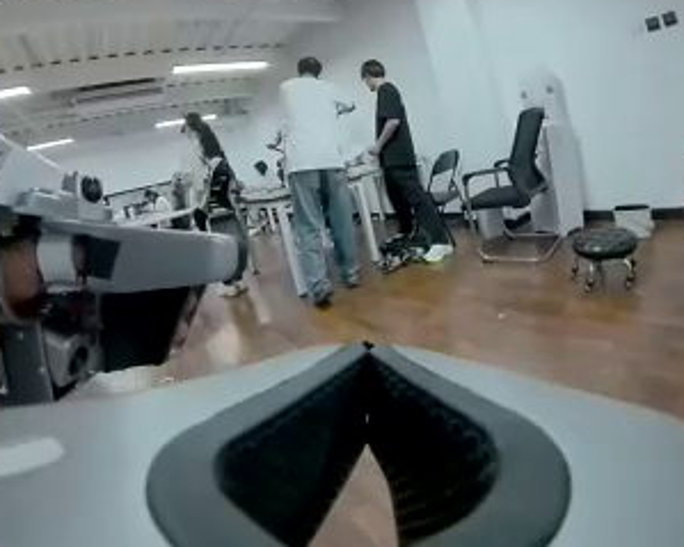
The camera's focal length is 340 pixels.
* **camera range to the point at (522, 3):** 1.84 metres.
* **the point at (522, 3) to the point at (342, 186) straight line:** 1.98 metres.
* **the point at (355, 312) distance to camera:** 2.05 metres.
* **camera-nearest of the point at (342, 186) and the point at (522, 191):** The point at (522, 191).
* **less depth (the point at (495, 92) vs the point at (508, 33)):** The point at (508, 33).
